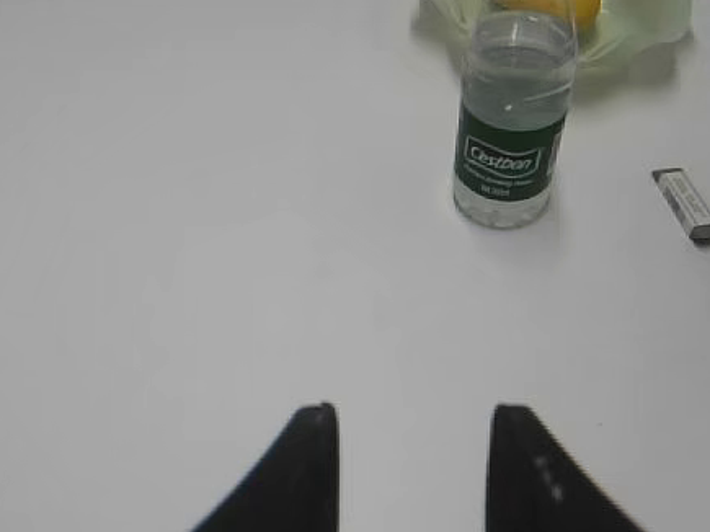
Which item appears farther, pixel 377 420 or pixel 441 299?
pixel 441 299

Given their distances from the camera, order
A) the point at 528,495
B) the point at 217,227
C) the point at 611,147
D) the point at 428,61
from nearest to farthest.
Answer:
the point at 528,495
the point at 217,227
the point at 611,147
the point at 428,61

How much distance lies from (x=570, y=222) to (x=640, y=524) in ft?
0.605

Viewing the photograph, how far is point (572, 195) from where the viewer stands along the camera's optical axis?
19.30 inches

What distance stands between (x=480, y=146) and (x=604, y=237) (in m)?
0.099

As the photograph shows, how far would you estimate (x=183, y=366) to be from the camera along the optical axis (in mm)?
413

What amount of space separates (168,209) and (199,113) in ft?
0.298

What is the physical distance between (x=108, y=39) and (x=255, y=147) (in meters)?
0.164

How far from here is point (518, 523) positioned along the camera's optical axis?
0.095 m

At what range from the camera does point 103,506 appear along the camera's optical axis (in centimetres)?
36.5

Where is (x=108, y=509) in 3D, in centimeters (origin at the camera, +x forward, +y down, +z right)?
(36.4, 10.7, -10.8)

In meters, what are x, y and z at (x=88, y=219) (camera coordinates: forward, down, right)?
(0.479, -0.027, -0.155)

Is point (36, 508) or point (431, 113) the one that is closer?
point (36, 508)

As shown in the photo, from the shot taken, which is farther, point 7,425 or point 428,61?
point 428,61

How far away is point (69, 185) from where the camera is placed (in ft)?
1.633

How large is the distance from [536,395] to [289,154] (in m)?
0.223

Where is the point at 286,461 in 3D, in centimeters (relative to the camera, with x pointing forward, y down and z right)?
(9.9, 2.4, -0.8)

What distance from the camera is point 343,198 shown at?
490mm

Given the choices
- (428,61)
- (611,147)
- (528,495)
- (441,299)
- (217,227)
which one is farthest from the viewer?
(428,61)

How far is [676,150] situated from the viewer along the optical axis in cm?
51.6

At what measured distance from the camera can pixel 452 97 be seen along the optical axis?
55.4 centimetres

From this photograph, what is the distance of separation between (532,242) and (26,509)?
0.293m

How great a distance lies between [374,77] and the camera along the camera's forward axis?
0.568 meters
